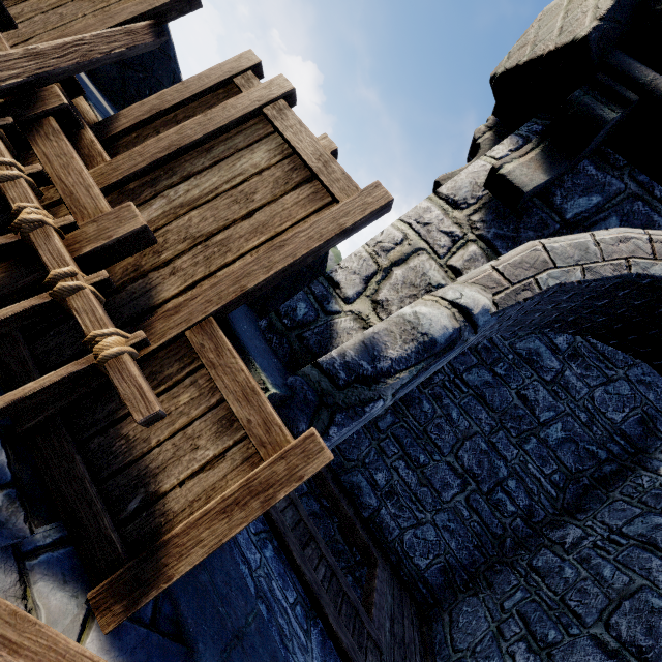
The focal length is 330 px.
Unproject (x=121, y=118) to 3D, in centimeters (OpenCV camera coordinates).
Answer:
(-143, -145, 226)

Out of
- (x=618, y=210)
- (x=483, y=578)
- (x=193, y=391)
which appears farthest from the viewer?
(x=483, y=578)

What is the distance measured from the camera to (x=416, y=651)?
158 inches

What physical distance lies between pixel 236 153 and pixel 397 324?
4.77 feet

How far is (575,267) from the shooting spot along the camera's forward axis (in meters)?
2.00

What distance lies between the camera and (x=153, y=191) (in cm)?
196

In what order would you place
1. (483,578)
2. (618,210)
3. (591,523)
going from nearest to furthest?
(618,210) < (591,523) < (483,578)

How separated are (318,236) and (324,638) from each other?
123 inches

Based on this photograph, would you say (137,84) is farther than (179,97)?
Yes

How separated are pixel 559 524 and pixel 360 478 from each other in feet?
10.1

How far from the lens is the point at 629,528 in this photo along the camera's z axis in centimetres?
410

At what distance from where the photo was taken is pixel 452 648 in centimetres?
428

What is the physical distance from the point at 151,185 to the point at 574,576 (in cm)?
590

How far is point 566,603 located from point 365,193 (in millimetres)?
4941

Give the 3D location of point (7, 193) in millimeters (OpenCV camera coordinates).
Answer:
(-1438, -610, 1473)

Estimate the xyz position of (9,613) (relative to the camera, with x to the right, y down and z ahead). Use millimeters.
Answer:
(-1006, 886, 1037)

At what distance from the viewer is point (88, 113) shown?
2352 mm

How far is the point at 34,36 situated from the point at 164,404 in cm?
312

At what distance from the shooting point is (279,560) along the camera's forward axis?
2.84 m

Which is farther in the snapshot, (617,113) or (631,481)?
(631,481)

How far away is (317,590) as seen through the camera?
2883 millimetres

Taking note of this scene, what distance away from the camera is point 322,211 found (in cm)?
193
